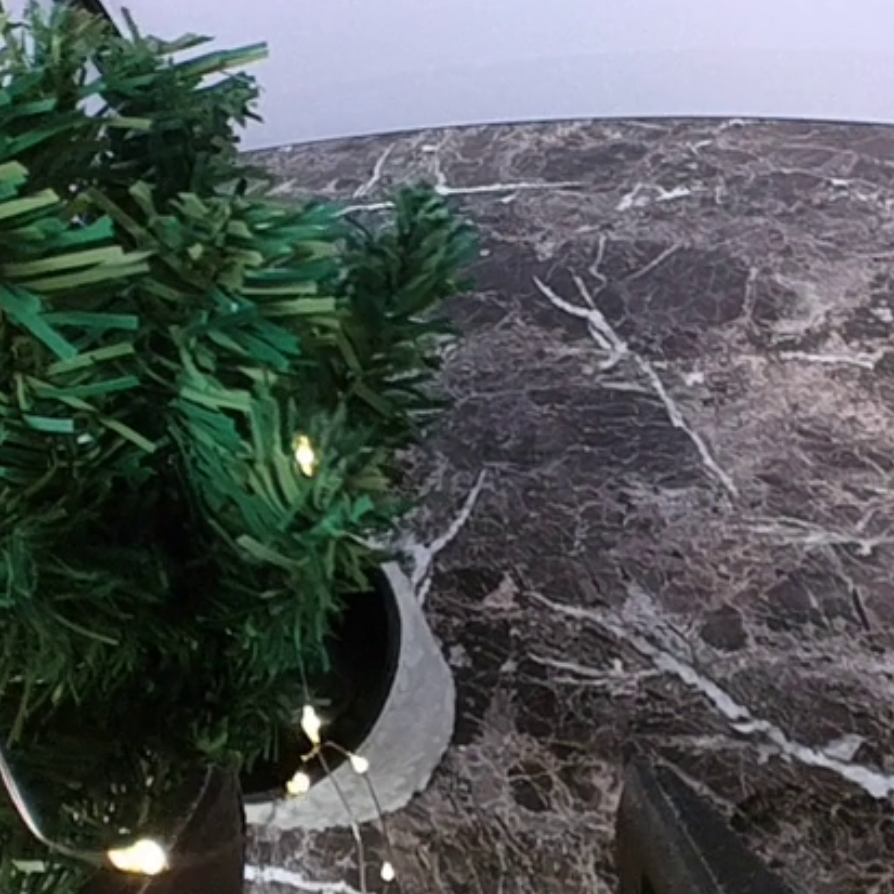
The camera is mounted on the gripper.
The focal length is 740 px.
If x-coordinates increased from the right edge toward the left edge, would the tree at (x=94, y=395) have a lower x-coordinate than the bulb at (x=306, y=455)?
no
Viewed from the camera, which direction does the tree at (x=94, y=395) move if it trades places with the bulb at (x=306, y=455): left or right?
right
